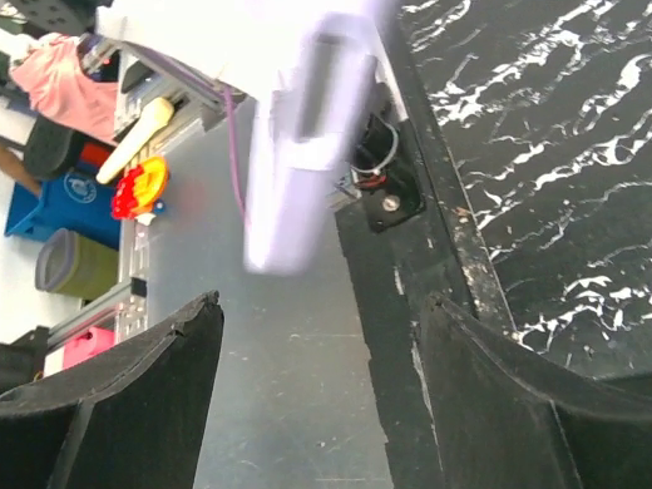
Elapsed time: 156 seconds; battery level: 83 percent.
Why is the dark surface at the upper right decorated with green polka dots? It has white, marble-like veins instead.
So how much further back is the spot at [192, 134] than the spot at [450, 152], then? (Unit: millimeters) Roughly is fine. Use a full sentence. In this image, the spot at [192, 134] is behind the spot at [450, 152] by roughly 351 millimeters.
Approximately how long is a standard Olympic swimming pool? A standard Olympic swimming pool is 50 metres long.
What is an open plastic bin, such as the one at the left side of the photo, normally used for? It is normally used for storing and carrying items.
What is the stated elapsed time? The stated elapsed time is 156 seconds.
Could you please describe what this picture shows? The picture shows a close view of a grey work surface between two dark gripper fingers, with a blurred pale object above it, a black marble-patterned surface to the right, and assorted colourful items to the left.
